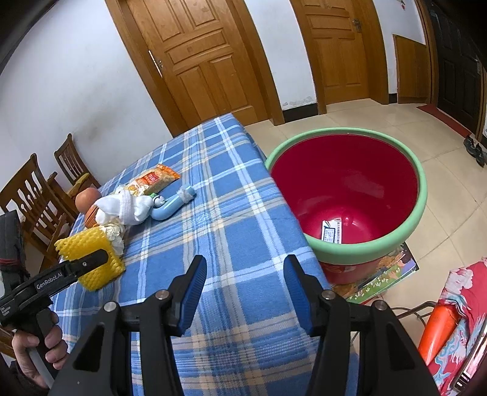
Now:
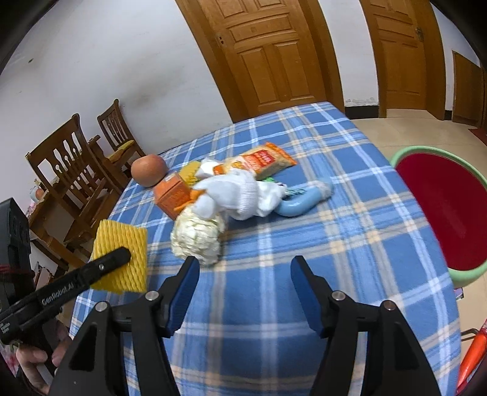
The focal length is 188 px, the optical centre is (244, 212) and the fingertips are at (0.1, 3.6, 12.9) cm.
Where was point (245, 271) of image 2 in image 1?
[133, 264]
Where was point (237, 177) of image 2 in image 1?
[118, 197]
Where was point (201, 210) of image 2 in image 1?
[98, 218]
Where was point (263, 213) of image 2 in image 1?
[138, 219]
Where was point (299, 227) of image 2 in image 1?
[167, 227]
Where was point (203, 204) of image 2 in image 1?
[99, 214]
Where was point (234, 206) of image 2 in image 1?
[115, 213]
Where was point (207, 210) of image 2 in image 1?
[101, 218]
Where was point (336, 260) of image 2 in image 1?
[185, 248]
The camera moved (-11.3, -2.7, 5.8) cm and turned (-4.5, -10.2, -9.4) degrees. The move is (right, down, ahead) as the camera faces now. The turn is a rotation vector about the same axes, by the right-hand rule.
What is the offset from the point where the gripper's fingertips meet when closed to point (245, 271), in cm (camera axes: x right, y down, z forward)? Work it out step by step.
Match in image 1: (133, 264)
Lens distortion: too large to triangulate
Depth by eye ≈ 17.0 cm
Right of the camera ≈ 0.1 cm
Down from the camera ≈ 5.6 cm
Offset = (right, down, depth) - fingertips = (0.1, 5.6, 17.0) - (0.1, 3.6, 12.9) = (0.0, 2.0, 4.1) cm
Between the fingers? no
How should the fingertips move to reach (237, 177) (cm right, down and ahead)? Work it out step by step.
Match in image 1: (118, 197)
Lens distortion: too large to triangulate
Depth by eye ≈ 16.9 cm
Right of the camera = (x - centre x) · depth / focal length = (237 - 244) · 16.9 / 188 = -0.6 cm
Down from the camera = (y - centre y) · depth / focal length = (177 - 212) · 16.9 / 188 = -3.1 cm
Offset = (right, down, depth) - fingertips = (-0.6, -3.1, 16.9) - (0.1, 3.6, 12.9) = (-0.7, -6.7, 4.0) cm
Between the fingers? no
